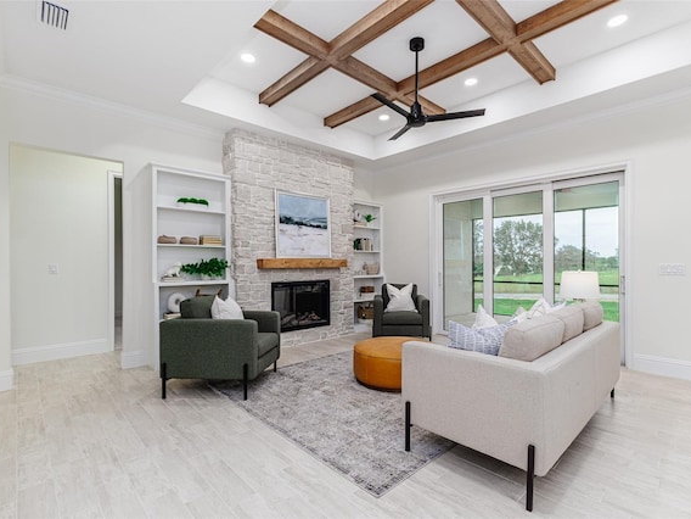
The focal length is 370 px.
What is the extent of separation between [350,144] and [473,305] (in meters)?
3.16

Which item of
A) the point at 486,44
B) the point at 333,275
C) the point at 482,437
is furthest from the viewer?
the point at 333,275

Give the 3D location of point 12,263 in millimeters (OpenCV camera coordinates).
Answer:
(-3916, 50, 4504)

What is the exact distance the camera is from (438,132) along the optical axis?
17.1 feet

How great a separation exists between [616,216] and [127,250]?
568 cm

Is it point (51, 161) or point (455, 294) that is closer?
point (51, 161)

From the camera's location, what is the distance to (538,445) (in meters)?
1.72

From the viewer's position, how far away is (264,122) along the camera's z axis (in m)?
4.81

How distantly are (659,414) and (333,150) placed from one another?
487 cm

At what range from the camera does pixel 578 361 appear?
82.0 inches

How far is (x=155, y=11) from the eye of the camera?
273 centimetres

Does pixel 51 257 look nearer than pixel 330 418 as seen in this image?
No

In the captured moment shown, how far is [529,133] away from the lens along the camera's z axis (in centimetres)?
479

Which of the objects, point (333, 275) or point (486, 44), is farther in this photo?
point (333, 275)

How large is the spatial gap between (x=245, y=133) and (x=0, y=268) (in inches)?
115

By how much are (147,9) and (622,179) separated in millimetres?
4903

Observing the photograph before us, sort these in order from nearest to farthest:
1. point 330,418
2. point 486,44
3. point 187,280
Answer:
point 330,418 < point 486,44 < point 187,280

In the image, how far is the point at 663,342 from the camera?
3.78 meters

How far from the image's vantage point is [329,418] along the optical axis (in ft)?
9.24

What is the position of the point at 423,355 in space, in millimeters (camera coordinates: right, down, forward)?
(474, 573, 2206)

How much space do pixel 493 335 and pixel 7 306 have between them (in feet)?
14.4

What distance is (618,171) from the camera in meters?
4.14

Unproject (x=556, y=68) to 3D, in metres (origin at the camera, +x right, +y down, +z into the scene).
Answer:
(2.33, -2.09, 4.00)
